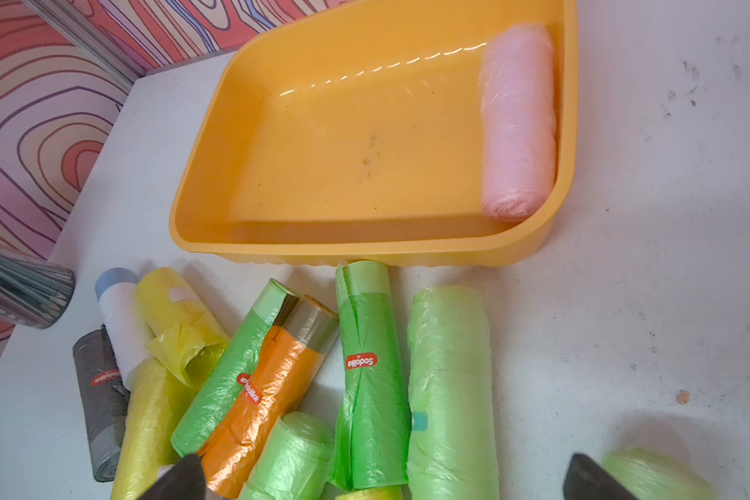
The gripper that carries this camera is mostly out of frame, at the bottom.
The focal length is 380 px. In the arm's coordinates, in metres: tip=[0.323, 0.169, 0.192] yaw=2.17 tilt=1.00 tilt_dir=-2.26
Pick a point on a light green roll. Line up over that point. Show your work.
Light green roll: at (452, 442)
Where the gripper would land: (483, 475)
Error right in the image ≈ -0.015 m
Error up in the image ≈ 0.015 m
Image right, in the arm's axes = (cos(yaw), sin(yaw)) = (cos(2.17), sin(2.17)) = (-0.564, 0.826)
Image up, in the arm's axes = (-sin(yaw), cos(yaw)) = (-0.826, -0.564)
Move = error right * image right + error up * image up = -0.015 * (-0.564, 0.826) + 0.015 * (-0.826, -0.564) = (-0.004, -0.021) m
Goal = tip + move = (0.323, 0.169) + (-0.004, -0.021) = (0.319, 0.148) m
Distance to move = sqrt((-0.004)^2 + (-0.021)^2) = 0.021 m
Lined up before the move (within 0.02 m)? 0.021 >= 0.02, so no
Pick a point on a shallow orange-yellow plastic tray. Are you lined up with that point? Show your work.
Shallow orange-yellow plastic tray: at (335, 164)
Where the gripper would land: (483, 475)
Error right in the image ≈ -0.128 m
Error up in the image ≈ 0.269 m
Image right, in the arm's axes = (cos(yaw), sin(yaw)) = (cos(2.17), sin(2.17)) = (-0.564, 0.826)
Image up, in the arm's axes = (-sin(yaw), cos(yaw)) = (-0.826, -0.564)
Move = error right * image right + error up * image up = -0.128 * (-0.564, 0.826) + 0.269 * (-0.826, -0.564) = (-0.150, -0.257) m
Goal = tip + move = (0.323, 0.169) + (-0.150, -0.257) = (0.173, -0.088) m
Distance to move = sqrt((-0.150)^2 + (-0.257)^2) = 0.298 m
Lined up (within 0.02 m)? 0.298 >= 0.02, so no
